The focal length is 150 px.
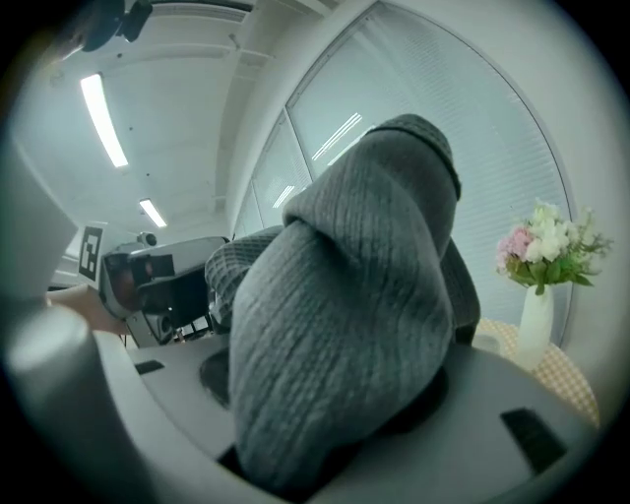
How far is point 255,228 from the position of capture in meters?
2.11

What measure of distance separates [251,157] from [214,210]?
3.14 m

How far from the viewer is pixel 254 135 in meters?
1.53

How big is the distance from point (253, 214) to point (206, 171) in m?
1.74

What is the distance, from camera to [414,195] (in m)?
0.06

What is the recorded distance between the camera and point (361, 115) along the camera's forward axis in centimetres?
59.4

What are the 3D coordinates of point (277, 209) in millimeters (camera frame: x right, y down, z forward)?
(-410, -415, 1440)

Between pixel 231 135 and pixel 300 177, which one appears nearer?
pixel 300 177

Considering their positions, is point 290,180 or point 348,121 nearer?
point 348,121

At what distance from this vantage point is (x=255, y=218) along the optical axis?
2030 mm

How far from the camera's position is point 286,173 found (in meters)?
1.18

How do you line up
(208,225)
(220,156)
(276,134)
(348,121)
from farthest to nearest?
(208,225) → (220,156) → (276,134) → (348,121)

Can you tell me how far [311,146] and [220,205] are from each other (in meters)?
4.10

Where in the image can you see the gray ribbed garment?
(346,294)

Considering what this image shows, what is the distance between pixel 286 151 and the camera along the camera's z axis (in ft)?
3.67

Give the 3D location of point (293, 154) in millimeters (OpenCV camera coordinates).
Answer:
(-190, -765, 1053)

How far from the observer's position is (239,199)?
2460mm

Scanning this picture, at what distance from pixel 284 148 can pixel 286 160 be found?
0.13 meters
